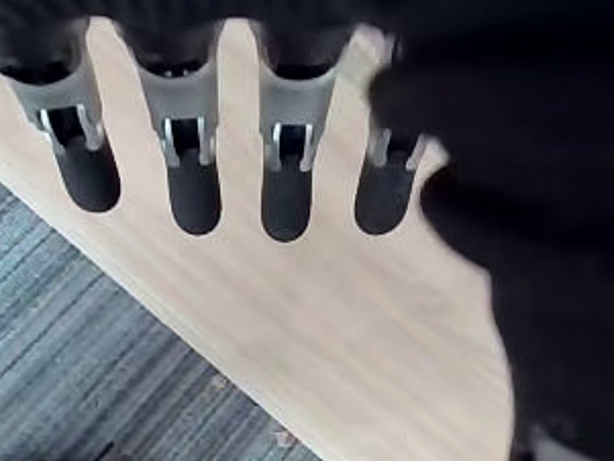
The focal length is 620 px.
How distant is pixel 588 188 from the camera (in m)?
0.044

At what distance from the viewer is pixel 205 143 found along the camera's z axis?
0.168 m

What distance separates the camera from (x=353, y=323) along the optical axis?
0.572 metres

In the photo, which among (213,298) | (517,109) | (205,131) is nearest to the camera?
(517,109)

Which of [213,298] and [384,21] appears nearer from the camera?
[384,21]

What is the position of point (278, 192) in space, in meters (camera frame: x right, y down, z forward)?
(-0.008, -0.009, 0.167)

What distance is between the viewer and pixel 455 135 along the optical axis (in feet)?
0.161

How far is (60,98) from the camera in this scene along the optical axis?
0.121m

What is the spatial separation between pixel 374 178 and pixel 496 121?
107 millimetres

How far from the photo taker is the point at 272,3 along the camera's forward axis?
66 mm

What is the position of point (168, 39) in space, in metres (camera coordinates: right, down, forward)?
(-0.024, -0.032, 0.112)

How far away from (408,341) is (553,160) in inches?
21.70

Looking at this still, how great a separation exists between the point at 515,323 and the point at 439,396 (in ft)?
1.786

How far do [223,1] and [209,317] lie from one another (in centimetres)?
49.1

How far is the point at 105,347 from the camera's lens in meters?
0.574

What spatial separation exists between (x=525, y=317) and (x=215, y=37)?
10.0 cm

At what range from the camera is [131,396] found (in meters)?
0.563

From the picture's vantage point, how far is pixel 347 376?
0.553 m

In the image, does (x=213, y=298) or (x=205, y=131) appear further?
(x=213, y=298)

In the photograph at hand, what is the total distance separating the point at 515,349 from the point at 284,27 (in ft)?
0.132

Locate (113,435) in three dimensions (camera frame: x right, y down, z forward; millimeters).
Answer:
(-181, 190, 545)

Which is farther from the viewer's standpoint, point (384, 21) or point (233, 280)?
point (233, 280)

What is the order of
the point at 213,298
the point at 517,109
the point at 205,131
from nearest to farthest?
the point at 517,109, the point at 205,131, the point at 213,298
